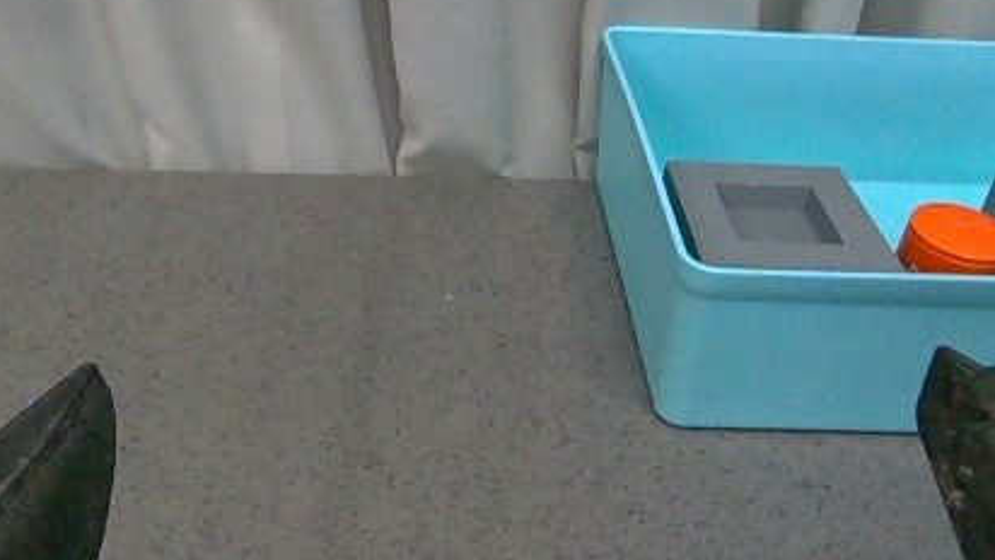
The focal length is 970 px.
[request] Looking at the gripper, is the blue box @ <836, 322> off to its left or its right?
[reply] right
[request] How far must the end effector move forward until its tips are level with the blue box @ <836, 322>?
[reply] 24.7 cm
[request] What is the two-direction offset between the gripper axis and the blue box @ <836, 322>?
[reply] right 16.8 cm, then down 17.6 cm
